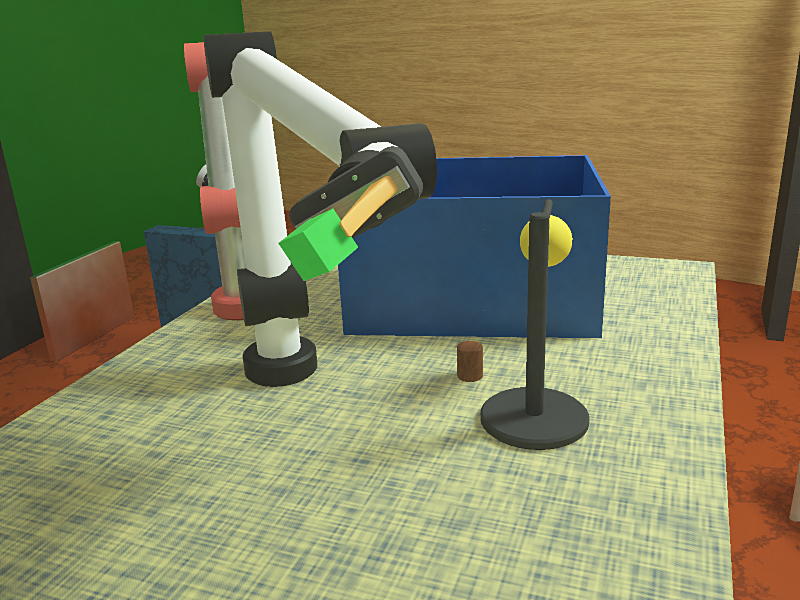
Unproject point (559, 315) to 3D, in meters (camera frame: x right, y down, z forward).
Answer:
(0.241, 0.023, 1.113)

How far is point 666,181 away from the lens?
379.6 centimetres

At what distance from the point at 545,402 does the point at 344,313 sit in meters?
0.374

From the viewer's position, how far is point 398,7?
437.7 centimetres

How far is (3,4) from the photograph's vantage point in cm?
383.0

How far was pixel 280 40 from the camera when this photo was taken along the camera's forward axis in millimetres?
4991

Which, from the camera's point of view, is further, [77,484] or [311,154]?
[311,154]

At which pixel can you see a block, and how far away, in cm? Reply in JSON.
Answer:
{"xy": [318, 245], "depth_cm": 53.5}

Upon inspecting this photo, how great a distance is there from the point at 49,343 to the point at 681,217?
10.174 feet

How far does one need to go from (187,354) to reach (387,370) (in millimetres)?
319

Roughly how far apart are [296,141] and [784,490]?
393.8cm

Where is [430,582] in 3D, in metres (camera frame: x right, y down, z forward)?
(0.027, 0.254, 0.663)

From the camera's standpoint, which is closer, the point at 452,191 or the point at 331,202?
the point at 331,202

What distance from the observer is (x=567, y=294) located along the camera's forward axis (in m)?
1.099

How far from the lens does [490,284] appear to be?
1109mm

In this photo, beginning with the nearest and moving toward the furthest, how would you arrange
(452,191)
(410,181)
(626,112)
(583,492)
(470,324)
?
1. (410,181)
2. (583,492)
3. (470,324)
4. (452,191)
5. (626,112)

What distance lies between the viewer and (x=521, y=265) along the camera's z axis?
1.091 m

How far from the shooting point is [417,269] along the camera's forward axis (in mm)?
1114
